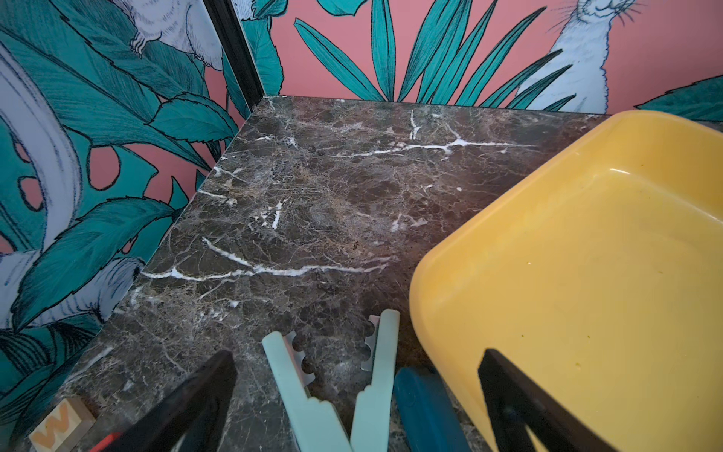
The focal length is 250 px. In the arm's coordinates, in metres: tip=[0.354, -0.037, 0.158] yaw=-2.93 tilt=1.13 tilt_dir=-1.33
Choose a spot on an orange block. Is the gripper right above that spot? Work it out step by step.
Orange block: pixel (69, 421)
Where the gripper would land: (363, 395)
Gap right in the image ≈ -0.238 m
Gap up in the image ≈ -0.014 m
Image right, in the arm's axes = (cos(yaw), sin(yaw)) = (cos(-2.93), sin(-2.93)) = (-0.978, -0.210)
Image up, in the arm's axes = (-sin(yaw), cos(yaw)) = (0.210, -0.978)
Move = gap right · image right + gap up · image up = -0.238 · (-0.978, -0.210) + (-0.014) · (0.210, -0.978) = (0.230, 0.064) m
New position = tip + move = (0.354, -0.037) + (0.230, 0.064) = (0.584, 0.027) m
Length of the move = √(0.230² + 0.064²) = 0.239 m
Lined up (within 0.02 m)? 0.239 ≥ 0.02, so no
